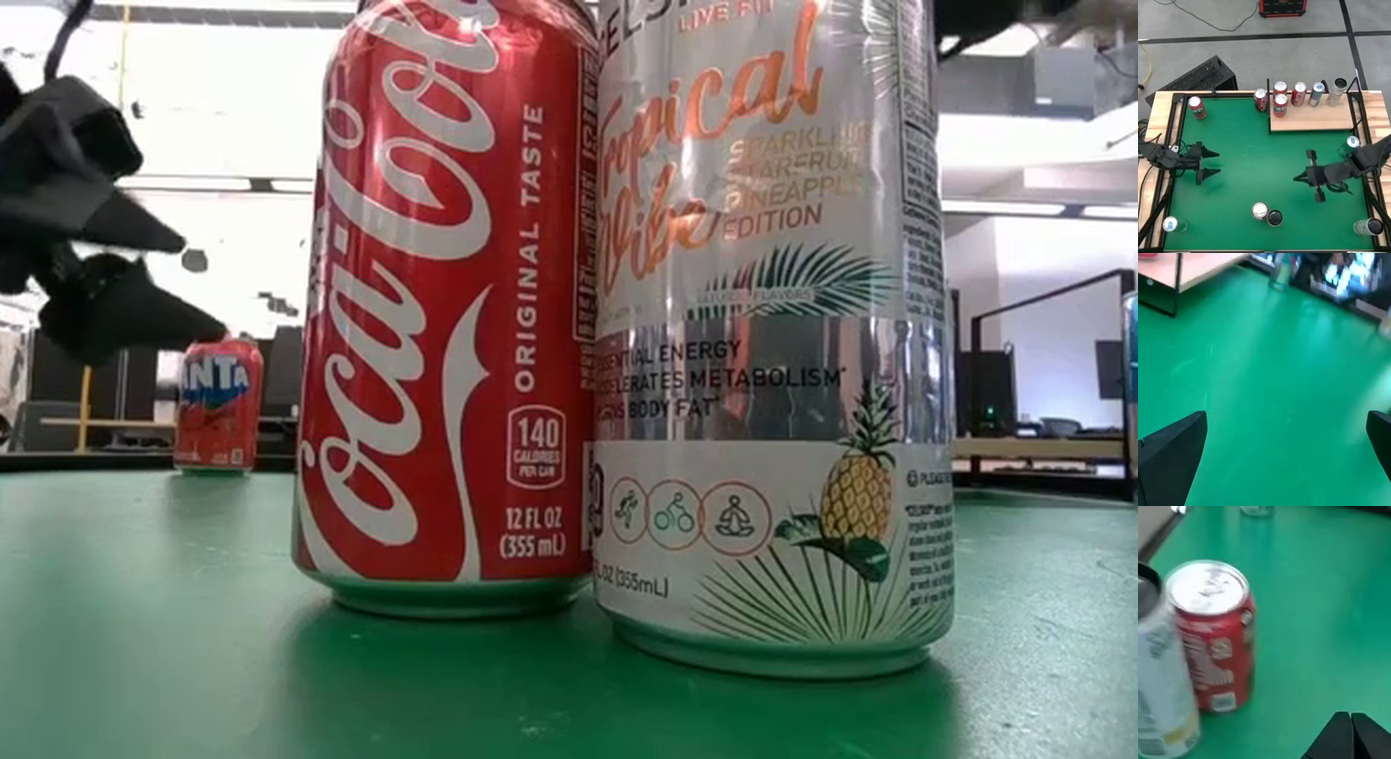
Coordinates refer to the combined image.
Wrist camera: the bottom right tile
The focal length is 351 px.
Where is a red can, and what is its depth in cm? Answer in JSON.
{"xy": [1216, 634], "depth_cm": 23.5}
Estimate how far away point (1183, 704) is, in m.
0.243
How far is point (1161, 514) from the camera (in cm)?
51.0
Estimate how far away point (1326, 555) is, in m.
0.493
